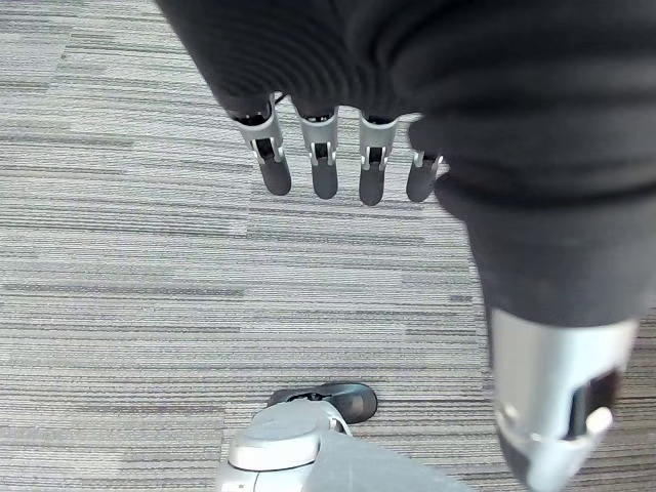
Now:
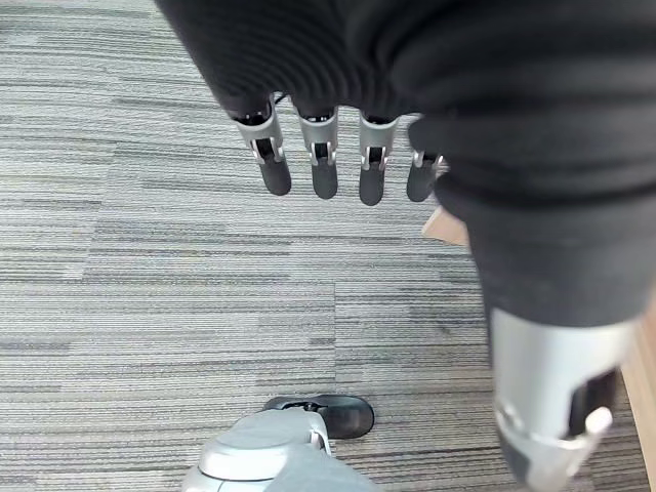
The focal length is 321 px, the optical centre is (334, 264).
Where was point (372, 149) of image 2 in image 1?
on the gripper
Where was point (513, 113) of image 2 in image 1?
on the gripper
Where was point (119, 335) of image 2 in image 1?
[282, 285]
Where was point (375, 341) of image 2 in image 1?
hidden
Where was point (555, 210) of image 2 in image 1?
on the gripper
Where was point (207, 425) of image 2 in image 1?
[369, 366]
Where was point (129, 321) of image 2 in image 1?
[290, 273]
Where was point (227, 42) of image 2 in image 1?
on the gripper
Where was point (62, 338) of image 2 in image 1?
[232, 286]
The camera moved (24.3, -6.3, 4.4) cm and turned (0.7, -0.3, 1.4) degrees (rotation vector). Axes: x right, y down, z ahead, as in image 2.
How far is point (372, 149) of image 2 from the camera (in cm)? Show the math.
Same point in image 1: it moves with the camera, so can't triangulate
Depth ≈ 15.4 cm
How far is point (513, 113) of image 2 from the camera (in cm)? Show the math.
Same point in image 1: it moves with the camera, so can't triangulate
Depth ≈ 4.9 cm
